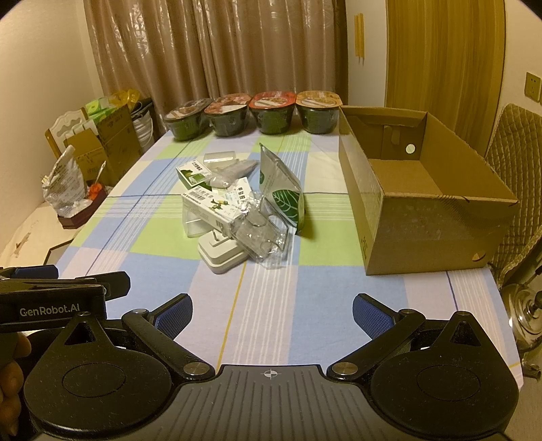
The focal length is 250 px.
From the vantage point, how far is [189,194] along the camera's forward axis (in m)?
0.402

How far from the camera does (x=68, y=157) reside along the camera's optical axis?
3.003 feet

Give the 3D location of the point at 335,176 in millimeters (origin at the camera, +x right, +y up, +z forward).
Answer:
(136, 121, 505)

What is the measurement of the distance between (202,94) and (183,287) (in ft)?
5.023

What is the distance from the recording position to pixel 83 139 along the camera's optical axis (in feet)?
3.215

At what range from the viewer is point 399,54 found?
579 mm

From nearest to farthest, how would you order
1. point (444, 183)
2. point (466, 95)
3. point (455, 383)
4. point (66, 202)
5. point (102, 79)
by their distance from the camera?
point (455, 383), point (444, 183), point (466, 95), point (66, 202), point (102, 79)

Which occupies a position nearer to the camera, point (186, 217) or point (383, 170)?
point (186, 217)

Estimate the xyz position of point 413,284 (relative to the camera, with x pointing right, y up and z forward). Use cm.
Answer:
(19.4, -6.7, 30.0)

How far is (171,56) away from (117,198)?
1346 mm

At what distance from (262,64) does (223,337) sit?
1645 mm

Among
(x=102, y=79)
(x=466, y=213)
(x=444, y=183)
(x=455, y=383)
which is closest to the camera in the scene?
(x=455, y=383)

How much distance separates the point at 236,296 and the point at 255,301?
2.7cm

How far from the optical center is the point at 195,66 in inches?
51.83

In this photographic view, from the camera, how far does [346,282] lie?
320 millimetres

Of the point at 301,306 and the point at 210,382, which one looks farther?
the point at 301,306

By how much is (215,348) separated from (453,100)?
1006mm

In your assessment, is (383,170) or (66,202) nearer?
(383,170)

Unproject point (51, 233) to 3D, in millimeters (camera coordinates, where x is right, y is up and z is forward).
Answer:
(-1104, 6, 942)

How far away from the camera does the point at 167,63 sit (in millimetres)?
1346

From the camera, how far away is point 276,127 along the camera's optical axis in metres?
0.659

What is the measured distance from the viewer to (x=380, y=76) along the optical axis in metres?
0.703

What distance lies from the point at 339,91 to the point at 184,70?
1.032m
